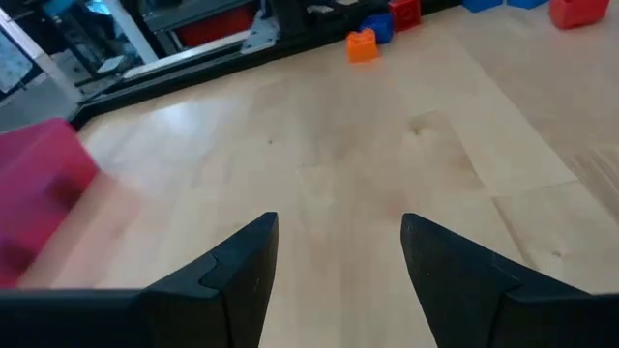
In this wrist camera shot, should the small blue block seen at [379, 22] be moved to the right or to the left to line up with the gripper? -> Left
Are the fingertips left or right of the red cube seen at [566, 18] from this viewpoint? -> Left
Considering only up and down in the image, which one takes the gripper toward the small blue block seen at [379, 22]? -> Up
